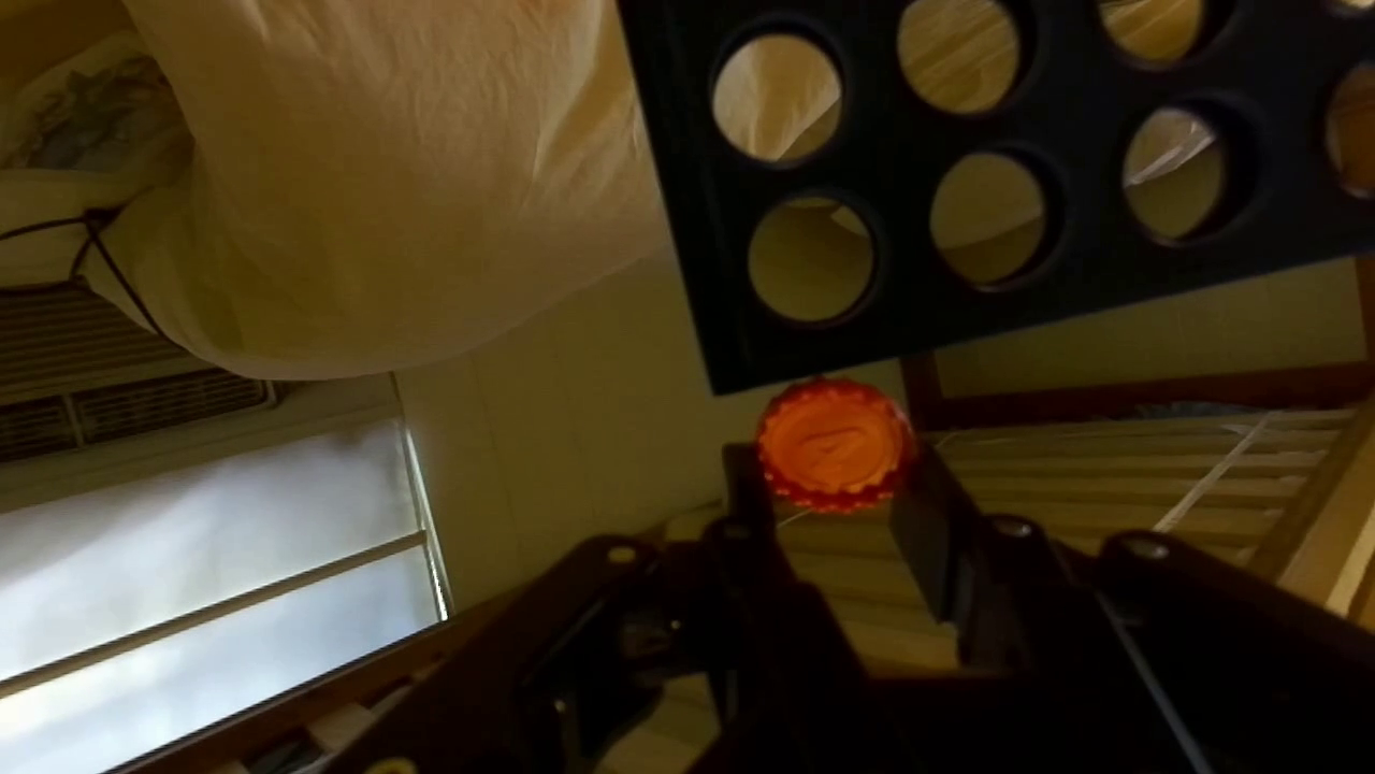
I'm curious how wide the red disc at pixel x=836, y=446 is. Report lengths in inches.
=> I'd say 1.3 inches.
How far off is the board at pixel x=901, y=243 from whoever took this picture? Report lengths in inches.
=> Approximately 5.8 inches.
